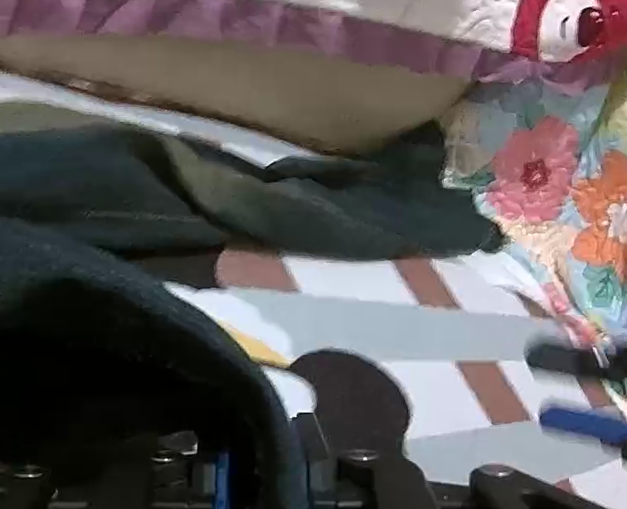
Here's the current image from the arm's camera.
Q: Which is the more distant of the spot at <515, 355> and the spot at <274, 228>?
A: the spot at <515, 355>
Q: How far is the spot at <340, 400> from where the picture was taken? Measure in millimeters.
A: 390mm
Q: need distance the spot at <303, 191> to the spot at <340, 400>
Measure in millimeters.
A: 208mm
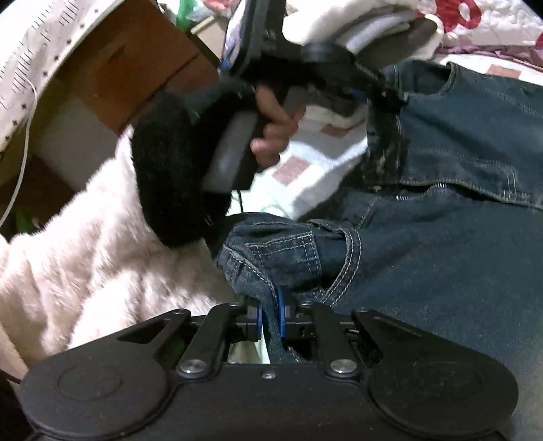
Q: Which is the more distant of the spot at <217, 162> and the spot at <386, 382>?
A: the spot at <217, 162>
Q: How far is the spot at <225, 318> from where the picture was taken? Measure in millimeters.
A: 84mm
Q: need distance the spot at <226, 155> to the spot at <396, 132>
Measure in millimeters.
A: 177mm
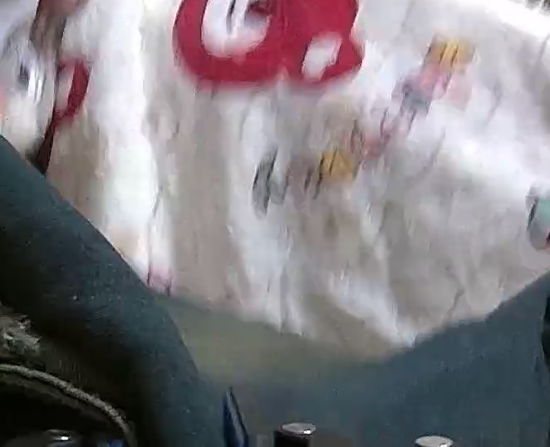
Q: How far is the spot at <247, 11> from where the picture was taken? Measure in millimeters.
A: 690mm
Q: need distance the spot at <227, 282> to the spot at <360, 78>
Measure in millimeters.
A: 241mm
